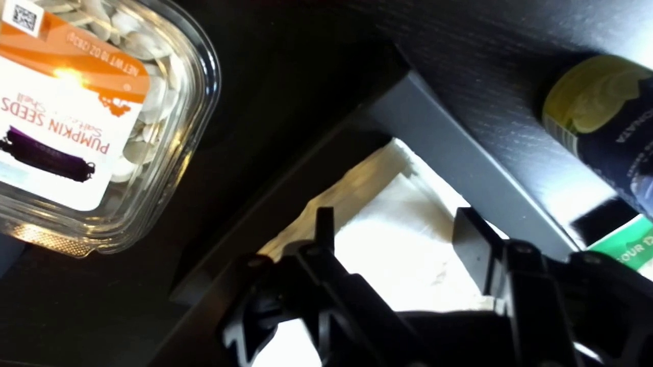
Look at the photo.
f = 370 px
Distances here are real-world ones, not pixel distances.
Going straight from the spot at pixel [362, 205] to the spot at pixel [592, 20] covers 16.6 cm.
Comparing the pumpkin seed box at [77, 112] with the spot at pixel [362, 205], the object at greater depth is the spot at pixel [362, 205].
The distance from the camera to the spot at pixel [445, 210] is 19.3 cm.
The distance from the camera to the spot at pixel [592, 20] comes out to 20.9 cm.
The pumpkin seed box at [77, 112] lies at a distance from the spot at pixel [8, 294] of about 26.1 cm.
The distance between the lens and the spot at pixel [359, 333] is 8.1 cm.
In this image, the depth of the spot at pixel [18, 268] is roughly 30.1 cm.
